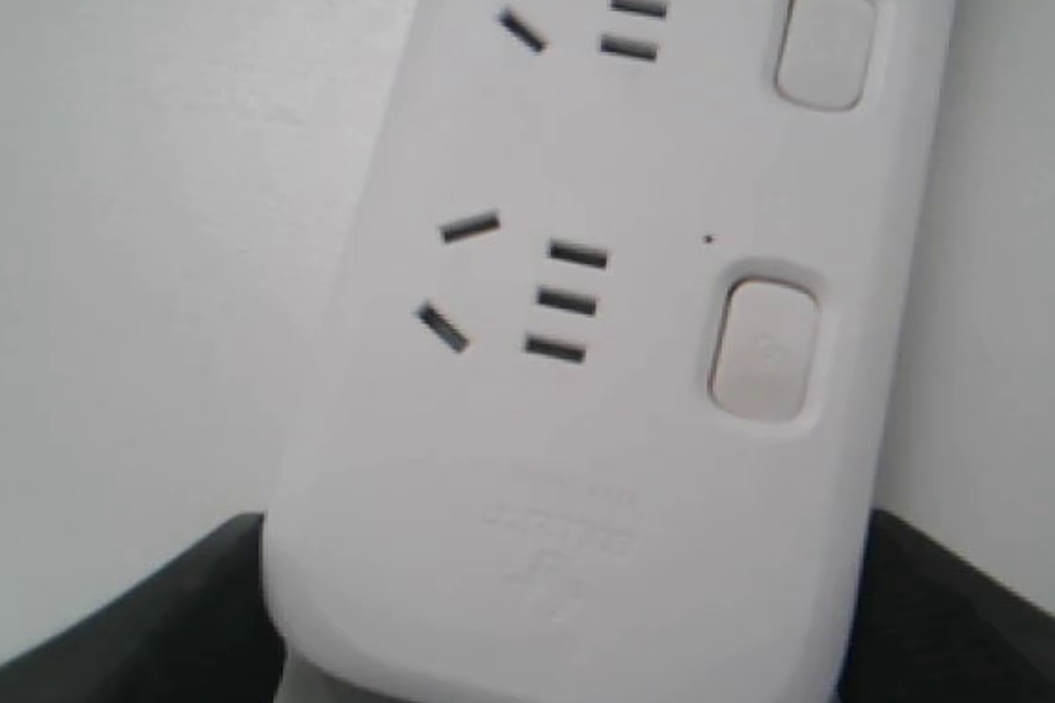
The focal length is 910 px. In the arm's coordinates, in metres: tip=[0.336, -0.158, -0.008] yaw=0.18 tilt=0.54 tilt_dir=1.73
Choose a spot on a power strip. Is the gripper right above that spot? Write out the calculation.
Power strip: pixel (575, 432)
Going straight down, the gripper lands at: (565, 615)
Error right in the image ≈ 0.000 m
Error up in the image ≈ 0.022 m
Image right, in the arm's axes = (cos(yaw), sin(yaw)) = (cos(0.18), sin(0.18)) = (0.984, 0.179)
Image up, in the arm's axes = (-sin(yaw), cos(yaw)) = (-0.179, 0.984)
Move = error right · image right + error up · image up = 0.000 · (0.984, 0.179) + 0.022 · (-0.179, 0.984) = (-0.004, 0.022) m
Target = tip + move = (0.336, -0.158) + (-0.004, 0.022) = (0.332, -0.136) m
Length of the move = √((-0.004)² + 0.022²) = 0.022 m
Lined up (within 0.02 m)? 0.022 ≥ 0.02, so no
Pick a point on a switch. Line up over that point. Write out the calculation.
Switch: pixel (765, 348)
Going straight down, the gripper lands at: (565, 615)
Error right in the image ≈ 0.023 m
Error up in the image ≈ 0.033 m
Image right, in the arm's axes = (cos(yaw), sin(yaw)) = (cos(0.18), sin(0.18)) = (0.984, 0.179)
Image up, in the arm's axes = (-sin(yaw), cos(yaw)) = (-0.179, 0.984)
Move = error right · image right + error up · image up = 0.023 · (0.984, 0.179) + 0.033 · (-0.179, 0.984) = (0.017, 0.037) m
Target = tip + move = (0.336, -0.158) + (0.017, 0.037) = (0.353, -0.121) m
Length of the move = √(0.017² + 0.037²) = 0.041 m
Lined up to begin with (within 0.02 m)? 0.041 ≥ 0.02, so no
